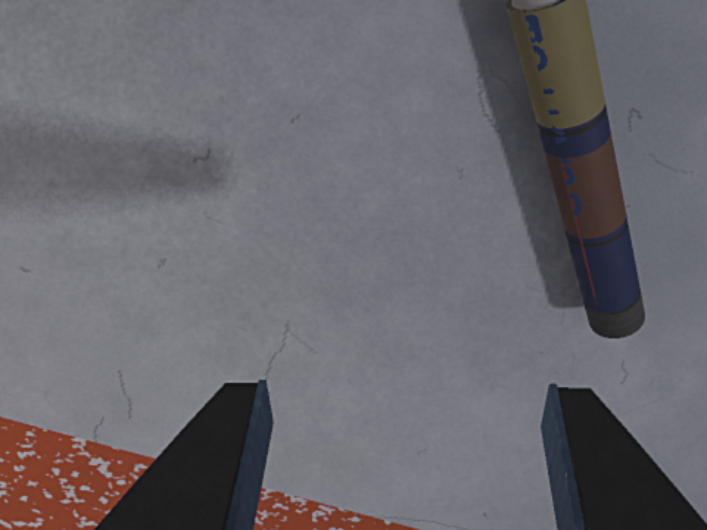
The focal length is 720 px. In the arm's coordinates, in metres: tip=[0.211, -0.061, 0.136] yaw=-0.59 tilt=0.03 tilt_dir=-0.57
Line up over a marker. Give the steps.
Marker: at (581, 156)
Spot straight below the gripper: (400, 173)
Gap right in the picture ≈ 0.033 m
Gap up in the picture ≈ 0.012 m
Picture right, in the arm's axes = (cos(yaw), sin(yaw)) = (cos(-0.59), sin(-0.59)) = (0.831, -0.556)
Picture up, in the arm's axes = (-sin(yaw), cos(yaw)) = (0.556, 0.831)
Move = gap right · picture right + gap up · picture up = 0.033 · (0.831, -0.556) + 0.012 · (0.556, 0.831) = (0.034, -0.008) m
Target = tip + move = (0.211, -0.061) + (0.034, -0.008) = (0.245, -0.069) m
Distance to move = √(0.034² + (-0.008)²) = 0.035 m
Lined up already (within 0.02 m)? 0.035 ≥ 0.02, so no
